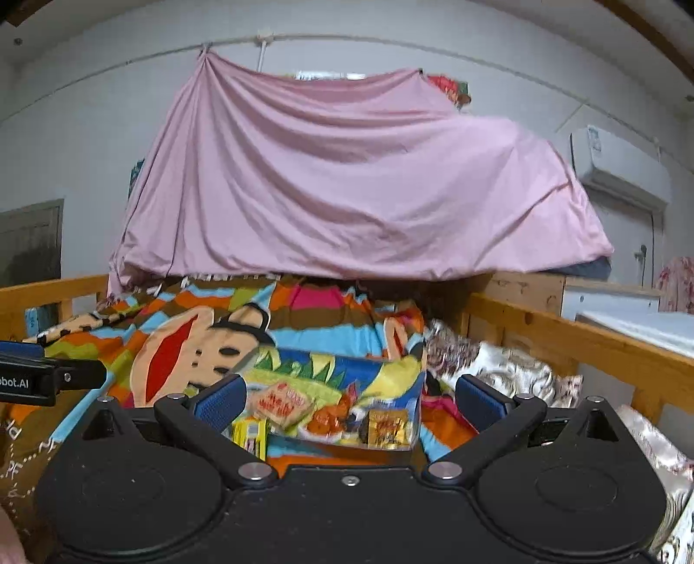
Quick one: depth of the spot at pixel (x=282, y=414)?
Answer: about 469 mm
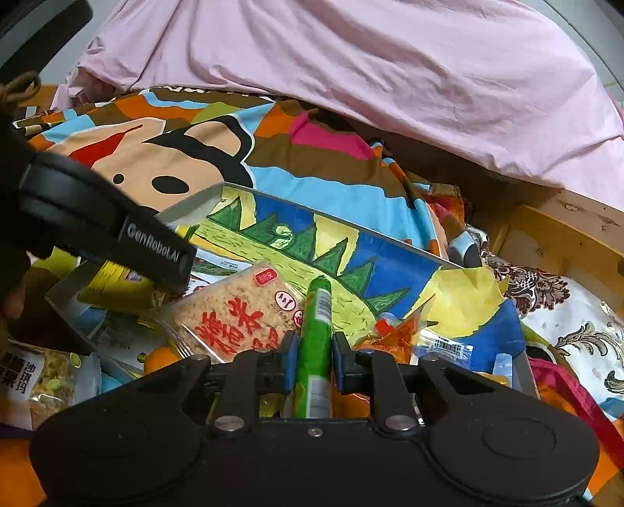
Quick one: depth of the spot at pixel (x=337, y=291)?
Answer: about 270 mm
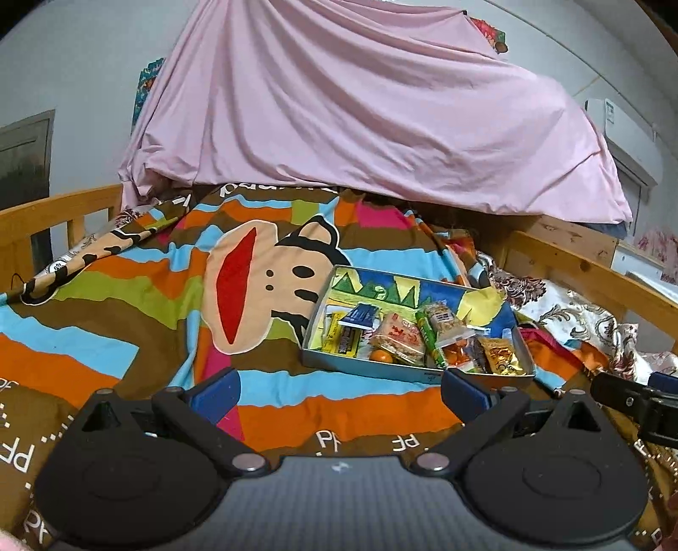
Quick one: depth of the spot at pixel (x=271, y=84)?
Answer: about 768 mm
